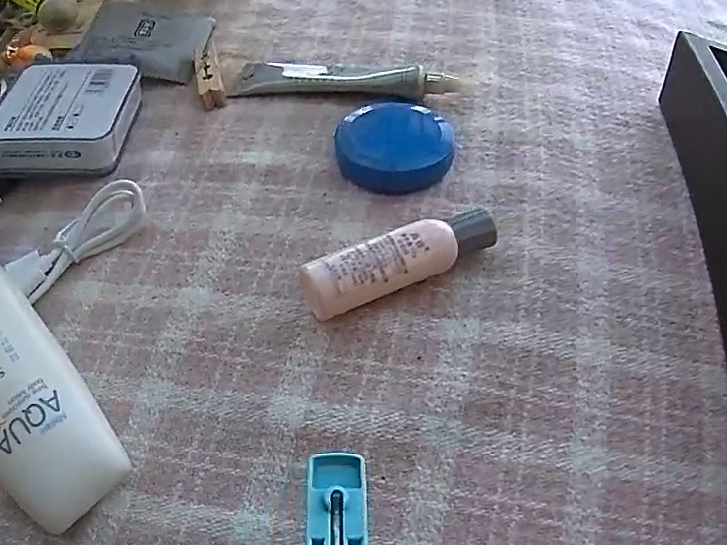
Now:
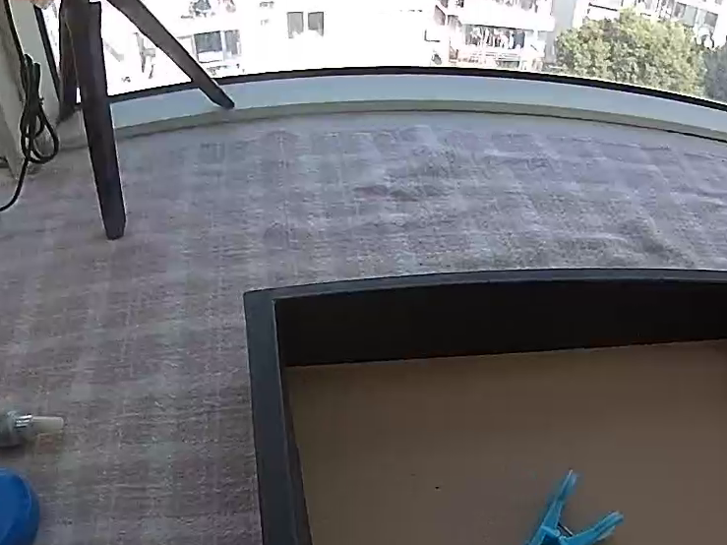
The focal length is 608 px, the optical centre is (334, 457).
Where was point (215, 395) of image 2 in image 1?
[628, 115]
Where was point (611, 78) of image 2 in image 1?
out of view
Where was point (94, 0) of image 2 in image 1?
out of view
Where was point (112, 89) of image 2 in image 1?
out of view
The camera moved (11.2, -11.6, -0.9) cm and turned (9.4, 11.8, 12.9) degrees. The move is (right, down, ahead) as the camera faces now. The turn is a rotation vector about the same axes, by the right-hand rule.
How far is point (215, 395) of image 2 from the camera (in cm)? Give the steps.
Same point in image 1: (628, 115)
Lens distortion: too large to triangulate
Depth by eye ~ 29.3 cm
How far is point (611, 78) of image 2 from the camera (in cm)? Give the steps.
Same point in image 1: out of view, so can't triangulate
Depth by eye ~ 44.1 cm
